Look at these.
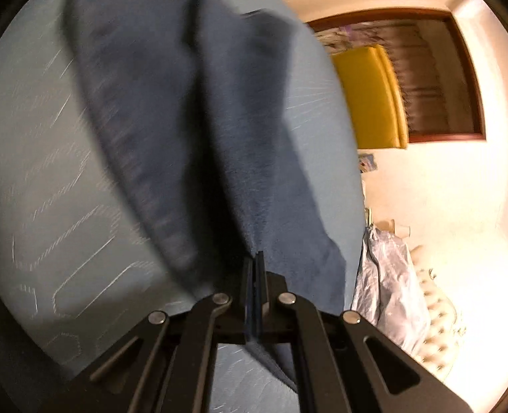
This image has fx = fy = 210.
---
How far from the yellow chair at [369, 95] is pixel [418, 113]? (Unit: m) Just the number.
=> 2.51
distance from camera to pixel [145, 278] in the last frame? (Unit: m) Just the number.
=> 0.09
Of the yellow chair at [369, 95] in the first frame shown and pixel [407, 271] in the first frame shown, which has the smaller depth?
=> pixel [407, 271] in the first frame shown
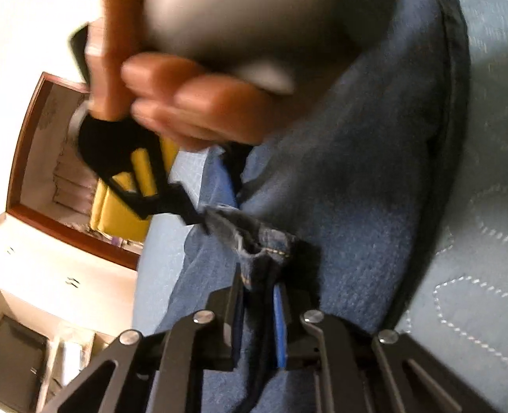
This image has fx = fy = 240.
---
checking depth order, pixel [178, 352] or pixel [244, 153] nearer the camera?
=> pixel [178, 352]
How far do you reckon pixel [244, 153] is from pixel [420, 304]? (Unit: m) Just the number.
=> 0.20
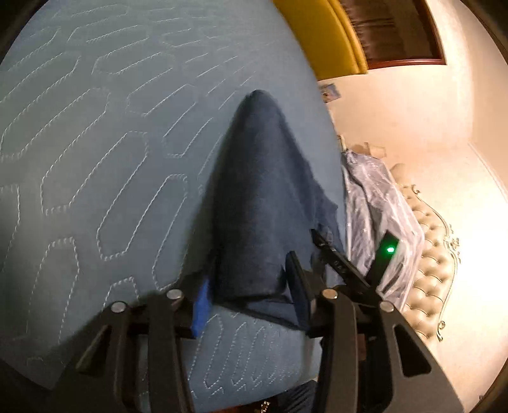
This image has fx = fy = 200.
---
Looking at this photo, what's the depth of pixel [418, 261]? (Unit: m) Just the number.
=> 1.03
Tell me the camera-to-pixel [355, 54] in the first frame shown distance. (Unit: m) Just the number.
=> 1.09
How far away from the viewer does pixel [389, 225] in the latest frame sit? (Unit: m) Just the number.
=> 0.92
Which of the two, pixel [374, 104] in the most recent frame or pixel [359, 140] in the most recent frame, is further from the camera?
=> pixel [359, 140] in the most recent frame
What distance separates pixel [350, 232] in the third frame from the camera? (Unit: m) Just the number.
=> 1.01
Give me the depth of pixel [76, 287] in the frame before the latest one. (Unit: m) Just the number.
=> 1.78
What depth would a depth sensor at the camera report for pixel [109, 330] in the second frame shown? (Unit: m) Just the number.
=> 1.57
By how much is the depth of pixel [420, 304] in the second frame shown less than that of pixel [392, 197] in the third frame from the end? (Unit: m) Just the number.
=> 2.01
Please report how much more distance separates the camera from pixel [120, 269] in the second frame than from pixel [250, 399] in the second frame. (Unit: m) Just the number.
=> 2.29
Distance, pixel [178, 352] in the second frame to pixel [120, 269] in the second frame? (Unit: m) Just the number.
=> 2.85
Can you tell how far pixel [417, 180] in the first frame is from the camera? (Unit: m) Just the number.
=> 1.82
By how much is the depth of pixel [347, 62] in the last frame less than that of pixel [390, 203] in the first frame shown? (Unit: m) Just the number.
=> 1.04
